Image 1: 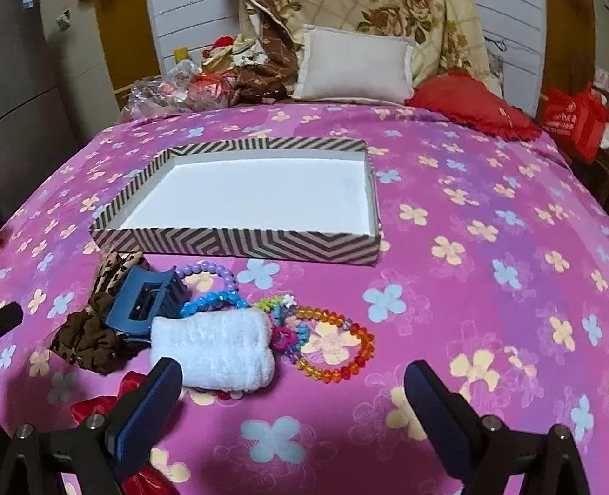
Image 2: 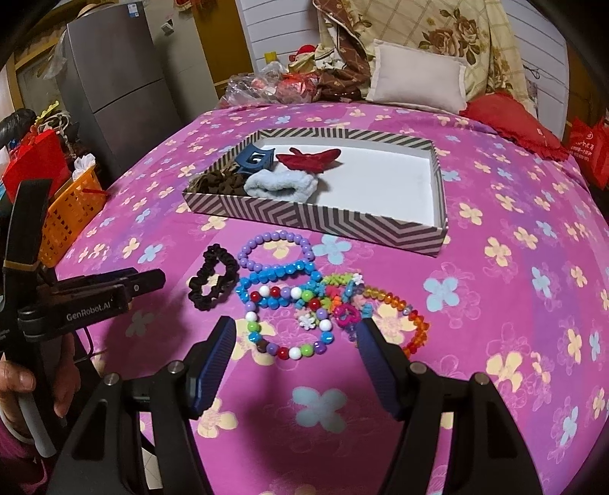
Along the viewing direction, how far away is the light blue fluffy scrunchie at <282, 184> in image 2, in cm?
Around 25.4 cm.
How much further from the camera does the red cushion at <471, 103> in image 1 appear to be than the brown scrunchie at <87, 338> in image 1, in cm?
Around 45.7 cm.
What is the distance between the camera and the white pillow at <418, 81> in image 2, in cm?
Around 59.6 cm.
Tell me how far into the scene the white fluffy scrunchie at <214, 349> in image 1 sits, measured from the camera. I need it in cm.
Around 15.1 cm.
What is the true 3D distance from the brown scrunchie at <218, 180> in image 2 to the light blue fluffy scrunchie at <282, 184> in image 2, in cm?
Around 10.5 cm.
